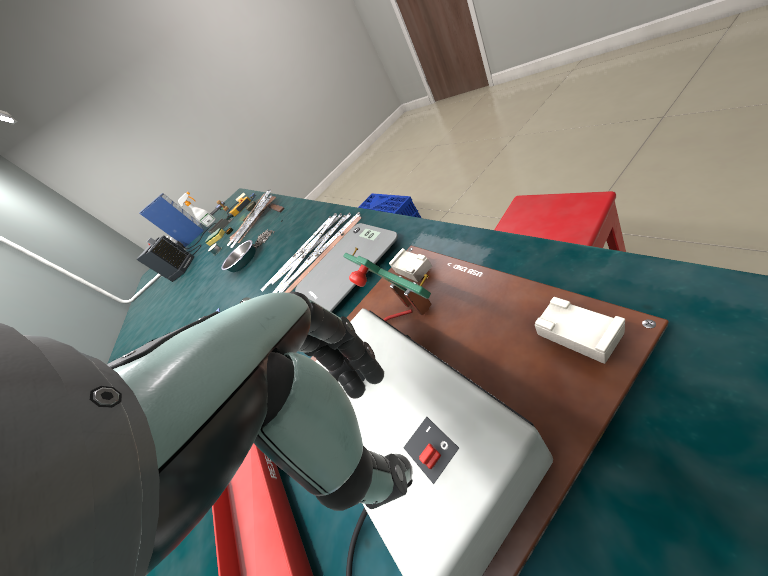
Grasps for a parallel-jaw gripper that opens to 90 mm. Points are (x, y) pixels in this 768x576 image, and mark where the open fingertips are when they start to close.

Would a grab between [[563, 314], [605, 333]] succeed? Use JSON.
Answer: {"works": false, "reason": "too_narrow"}

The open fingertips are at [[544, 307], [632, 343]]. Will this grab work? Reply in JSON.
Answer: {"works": true}

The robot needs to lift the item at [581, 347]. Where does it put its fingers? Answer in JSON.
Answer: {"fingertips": [[561, 355], [593, 308]]}

